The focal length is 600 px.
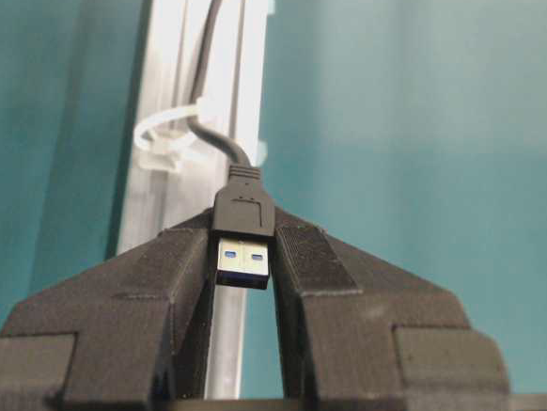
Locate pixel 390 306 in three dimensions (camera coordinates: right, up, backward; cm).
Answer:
(1.7, -1.4, -8.6)

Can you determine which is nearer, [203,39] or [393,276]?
[393,276]

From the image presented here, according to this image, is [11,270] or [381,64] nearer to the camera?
[11,270]

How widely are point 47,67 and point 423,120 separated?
208mm

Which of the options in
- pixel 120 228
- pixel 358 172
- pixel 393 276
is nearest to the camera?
pixel 393 276

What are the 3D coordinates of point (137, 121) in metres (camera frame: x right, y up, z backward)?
(-0.069, 0.043, -0.304)

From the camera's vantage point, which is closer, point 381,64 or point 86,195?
point 86,195

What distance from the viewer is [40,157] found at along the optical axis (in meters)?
0.302

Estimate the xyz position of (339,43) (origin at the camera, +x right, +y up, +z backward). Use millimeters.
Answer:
(38, 93, -344)

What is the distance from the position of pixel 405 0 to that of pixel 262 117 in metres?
0.118

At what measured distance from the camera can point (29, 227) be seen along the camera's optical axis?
0.291 meters

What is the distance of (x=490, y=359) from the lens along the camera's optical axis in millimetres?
75

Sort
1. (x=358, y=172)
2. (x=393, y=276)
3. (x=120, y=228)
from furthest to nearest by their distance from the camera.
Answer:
(x=358, y=172), (x=120, y=228), (x=393, y=276)

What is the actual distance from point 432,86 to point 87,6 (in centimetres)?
20.1

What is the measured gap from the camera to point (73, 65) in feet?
1.048

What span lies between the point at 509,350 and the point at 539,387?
23 mm

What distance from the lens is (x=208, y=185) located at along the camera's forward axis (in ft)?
0.967

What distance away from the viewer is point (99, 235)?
11.57 inches

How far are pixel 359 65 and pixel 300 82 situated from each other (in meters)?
0.037

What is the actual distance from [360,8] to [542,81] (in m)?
0.115

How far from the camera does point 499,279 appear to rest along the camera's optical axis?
12.35 inches

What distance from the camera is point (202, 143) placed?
30.0 cm

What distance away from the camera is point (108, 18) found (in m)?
0.331
